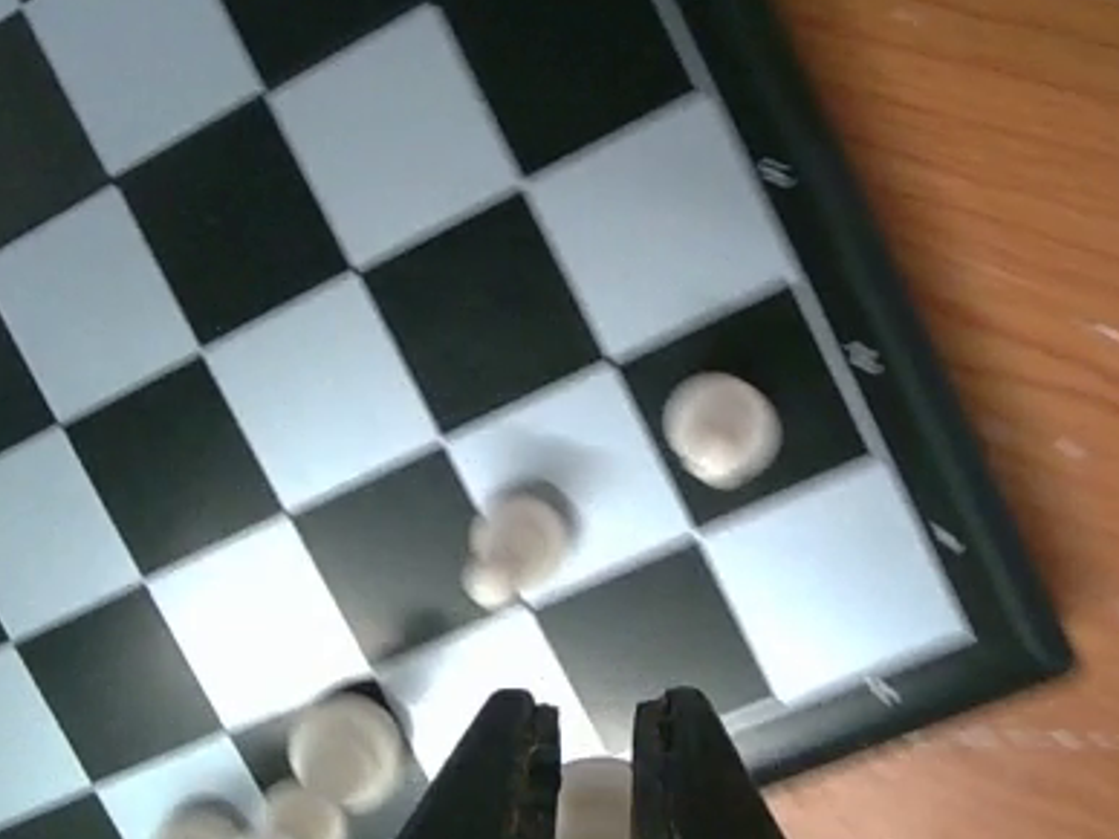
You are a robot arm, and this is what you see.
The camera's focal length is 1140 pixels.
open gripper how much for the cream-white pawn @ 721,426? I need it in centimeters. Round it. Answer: 2 cm
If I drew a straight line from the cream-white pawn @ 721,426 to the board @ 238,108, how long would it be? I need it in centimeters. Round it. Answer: 9 cm
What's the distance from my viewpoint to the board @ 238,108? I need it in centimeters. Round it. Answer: 18 cm
